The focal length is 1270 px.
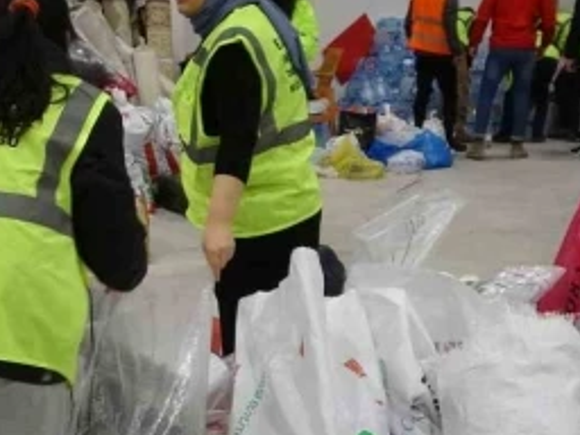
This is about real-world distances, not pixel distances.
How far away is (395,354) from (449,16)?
6.16 m

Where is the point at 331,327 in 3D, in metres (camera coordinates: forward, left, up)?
(2.37, -0.08, -0.20)

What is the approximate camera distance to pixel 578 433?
91.4 inches

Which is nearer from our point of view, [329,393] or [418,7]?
[329,393]

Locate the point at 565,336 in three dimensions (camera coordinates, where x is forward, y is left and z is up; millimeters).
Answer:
(2407, -500, -220)

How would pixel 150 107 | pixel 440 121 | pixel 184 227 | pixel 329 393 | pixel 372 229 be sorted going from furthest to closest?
pixel 440 121 > pixel 150 107 > pixel 184 227 > pixel 372 229 > pixel 329 393

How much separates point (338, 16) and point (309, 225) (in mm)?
7350

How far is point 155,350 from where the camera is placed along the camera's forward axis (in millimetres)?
2378

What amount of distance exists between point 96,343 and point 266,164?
23.4 inches

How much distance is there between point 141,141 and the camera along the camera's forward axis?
241 inches

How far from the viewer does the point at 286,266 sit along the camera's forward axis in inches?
110

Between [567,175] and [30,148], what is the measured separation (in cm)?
621

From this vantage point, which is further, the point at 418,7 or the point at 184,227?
the point at 418,7

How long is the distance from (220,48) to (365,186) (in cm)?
472

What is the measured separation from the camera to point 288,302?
2.40m

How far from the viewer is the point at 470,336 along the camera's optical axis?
2.49m

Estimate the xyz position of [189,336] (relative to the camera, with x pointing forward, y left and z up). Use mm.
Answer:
(2390, 190, -225)

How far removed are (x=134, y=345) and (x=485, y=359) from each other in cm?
64

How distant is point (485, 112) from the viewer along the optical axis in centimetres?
862

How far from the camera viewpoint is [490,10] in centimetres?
855

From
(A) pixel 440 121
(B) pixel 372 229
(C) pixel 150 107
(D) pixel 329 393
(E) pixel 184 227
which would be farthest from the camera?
(A) pixel 440 121

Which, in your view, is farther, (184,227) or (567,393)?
(184,227)

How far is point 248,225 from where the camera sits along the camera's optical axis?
8.98 feet
